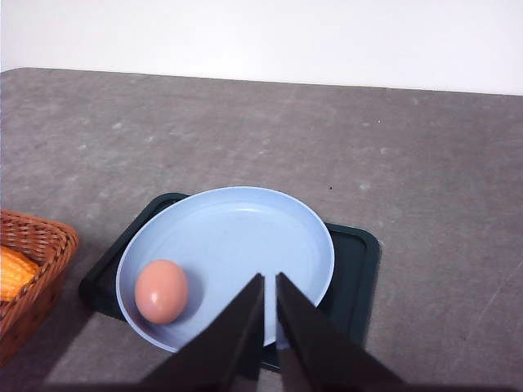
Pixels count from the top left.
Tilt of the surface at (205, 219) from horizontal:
20°
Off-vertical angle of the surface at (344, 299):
89°
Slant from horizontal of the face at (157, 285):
15°
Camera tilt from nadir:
49°
